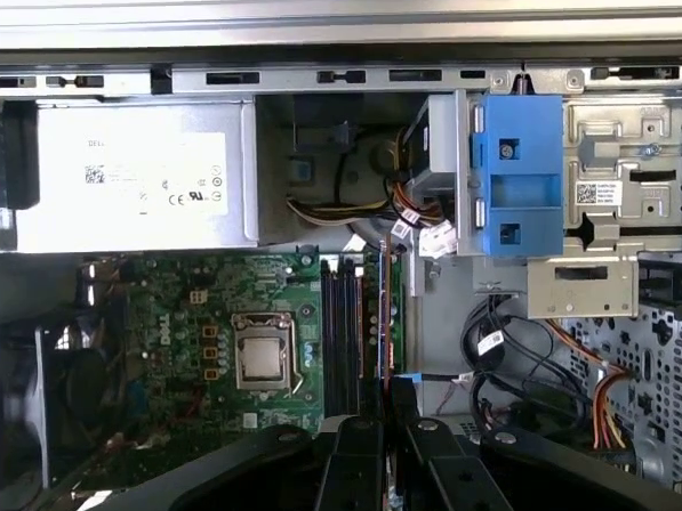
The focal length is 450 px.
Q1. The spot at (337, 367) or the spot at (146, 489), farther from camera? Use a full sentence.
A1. Of the spot at (337, 367) and the spot at (146, 489), the more distant from the viewpoint is the spot at (337, 367).

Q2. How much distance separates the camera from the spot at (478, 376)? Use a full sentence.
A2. In this image, the depth of the spot at (478, 376) is roughly 37.0 cm.

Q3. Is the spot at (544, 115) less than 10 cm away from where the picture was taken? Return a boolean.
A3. False

